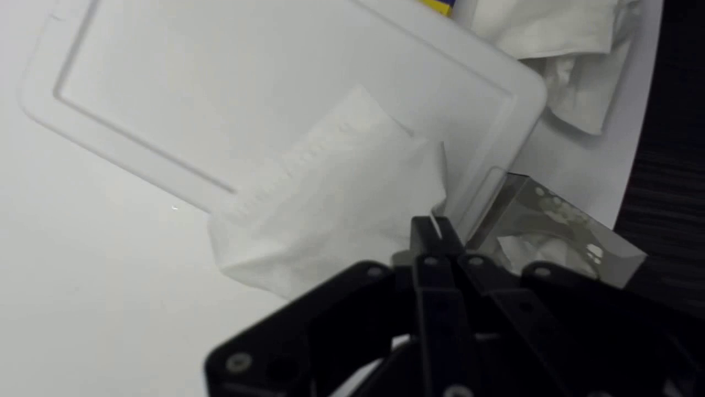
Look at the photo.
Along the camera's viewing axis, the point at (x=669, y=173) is 117.4 cm out.
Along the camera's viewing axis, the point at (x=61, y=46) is 21.6 cm out.
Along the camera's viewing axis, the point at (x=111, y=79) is 21.8 cm out.
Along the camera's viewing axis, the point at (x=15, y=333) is 42.1 cm out.
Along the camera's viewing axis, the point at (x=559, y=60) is 35.2 cm out.
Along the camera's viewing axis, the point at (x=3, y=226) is 40.2 cm out.
